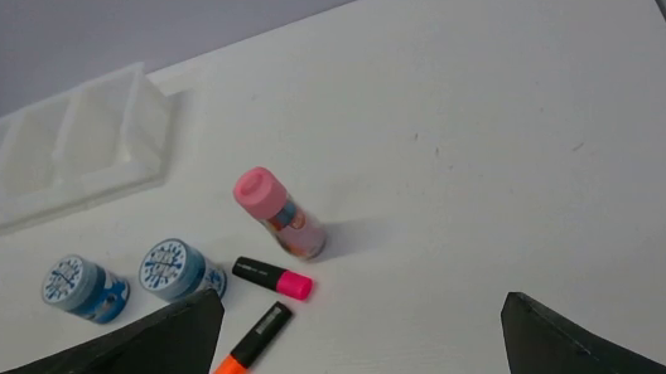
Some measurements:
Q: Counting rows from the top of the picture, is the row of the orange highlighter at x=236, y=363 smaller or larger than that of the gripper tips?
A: larger
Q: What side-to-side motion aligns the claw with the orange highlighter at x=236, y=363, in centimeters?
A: 13.9 centimeters to the left
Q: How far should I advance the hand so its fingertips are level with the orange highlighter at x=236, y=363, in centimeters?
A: 14.4 centimeters
